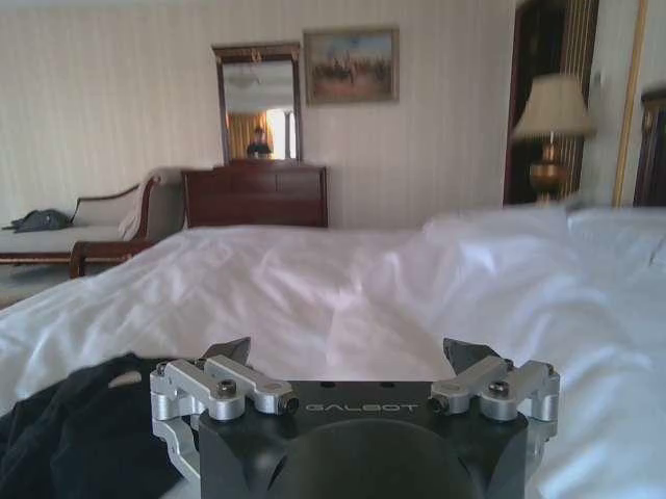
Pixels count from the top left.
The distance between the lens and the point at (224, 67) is 343 cm.
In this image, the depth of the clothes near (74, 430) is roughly 37 cm.
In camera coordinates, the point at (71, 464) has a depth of 34 cm.
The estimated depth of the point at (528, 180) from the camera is 336 cm.
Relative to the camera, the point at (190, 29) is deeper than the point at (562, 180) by 116 cm.
